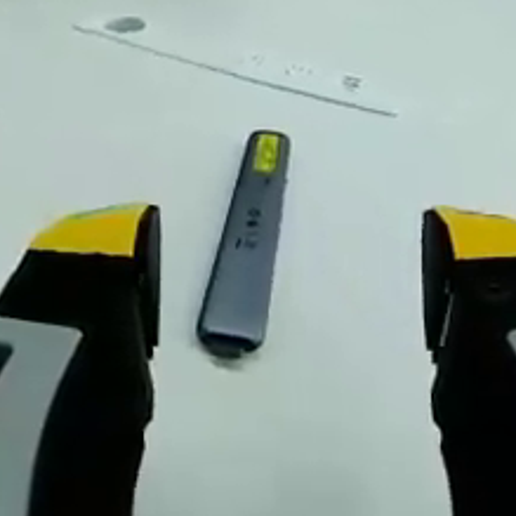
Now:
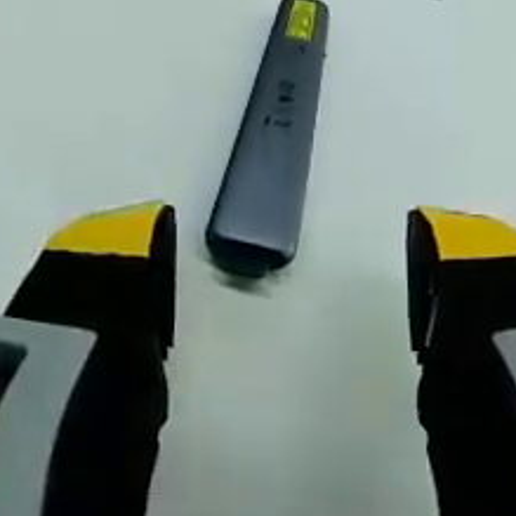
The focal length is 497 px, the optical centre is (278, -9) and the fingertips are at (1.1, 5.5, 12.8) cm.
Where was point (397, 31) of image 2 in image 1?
[359, 151]
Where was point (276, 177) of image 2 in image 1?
[247, 287]
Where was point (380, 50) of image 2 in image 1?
[342, 171]
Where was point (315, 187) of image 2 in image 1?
[280, 293]
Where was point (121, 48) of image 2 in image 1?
[116, 184]
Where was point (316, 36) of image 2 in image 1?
[279, 167]
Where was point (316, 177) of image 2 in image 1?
[281, 286]
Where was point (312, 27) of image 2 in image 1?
[275, 159]
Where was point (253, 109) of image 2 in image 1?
[227, 233]
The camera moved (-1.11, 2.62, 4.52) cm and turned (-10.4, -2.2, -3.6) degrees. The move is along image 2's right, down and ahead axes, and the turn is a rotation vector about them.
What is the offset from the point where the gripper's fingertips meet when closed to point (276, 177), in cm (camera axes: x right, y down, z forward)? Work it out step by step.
Match in image 1: (247, 287)
Lens distortion: too large to triangulate
Depth ≈ 14.0 cm
Right of the camera ≈ -0.1 cm
Down from the camera ≈ 5.5 cm
Offset = (right, down, depth) - fingertips = (-0.1, 5.5, 14.0) - (1.1, 5.5, 12.8) = (-1.2, 0.0, 1.2) cm
Between the fingers? maybe
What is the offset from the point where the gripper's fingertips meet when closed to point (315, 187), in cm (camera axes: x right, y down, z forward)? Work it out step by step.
Match in image 1: (280, 293)
Lens distortion: too large to triangulate
Depth ≈ 15.4 cm
Right of the camera ≈ 1.2 cm
Down from the camera ≈ 6.5 cm
Offset = (right, down, depth) - fingertips = (1.2, 6.5, 15.4) - (1.1, 5.5, 12.8) = (0.1, 1.0, 2.6) cm
Between the fingers? no
